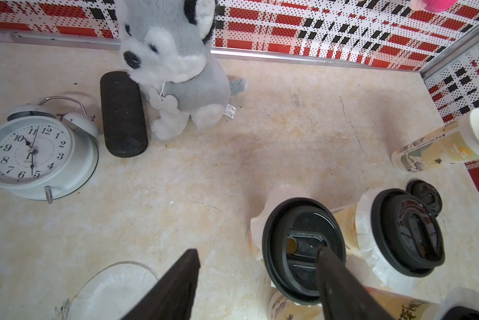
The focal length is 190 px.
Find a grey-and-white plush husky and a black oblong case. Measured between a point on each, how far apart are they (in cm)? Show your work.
Grey-and-white plush husky: pixel (173, 60), depth ≈ 22.9 cm
Black oblong case: pixel (122, 115), depth ≈ 32.2 cm
Gap in the image plane ≈ 13.7 cm
Depth gap = 32.2 − 22.9 = 9.3 cm
Straight-line distance = √(gap in the image plane² + depth gap²) = √(13.7² + 9.3²) = 16.6 cm
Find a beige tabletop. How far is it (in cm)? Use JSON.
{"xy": [276, 132], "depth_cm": 42.5}
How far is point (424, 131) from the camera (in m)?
0.55
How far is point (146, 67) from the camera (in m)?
0.22
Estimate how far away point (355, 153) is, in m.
0.46
